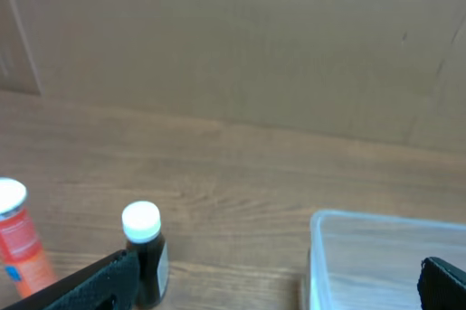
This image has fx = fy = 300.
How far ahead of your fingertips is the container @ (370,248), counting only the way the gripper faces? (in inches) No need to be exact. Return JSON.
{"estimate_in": 8}
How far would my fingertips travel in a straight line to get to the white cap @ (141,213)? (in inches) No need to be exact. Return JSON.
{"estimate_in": 8}
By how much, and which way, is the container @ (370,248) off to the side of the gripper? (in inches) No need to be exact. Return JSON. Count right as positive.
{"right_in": 4}
